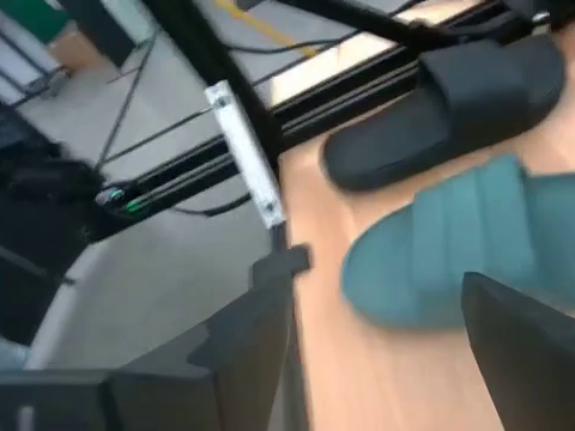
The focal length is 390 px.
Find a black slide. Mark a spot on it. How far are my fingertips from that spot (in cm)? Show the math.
Where the fingertips would meet: pixel (384, 284), depth ≈ 10.9 cm
Black slide: pixel (485, 95), depth ≈ 31.3 cm
Forward = object depth - fingertip depth = 31.3 - 10.9 = 20.4 cm
Right of the fingertips ≈ 10.2 cm
Down from the fingertips ≈ -11.8 cm
Total distance = √(forward² + right² + down²) = √(20.4² + 10.2² + (-11.8)²) = 25.7 cm
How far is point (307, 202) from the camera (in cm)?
40.2
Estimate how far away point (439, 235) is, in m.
0.25
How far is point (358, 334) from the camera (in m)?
0.29
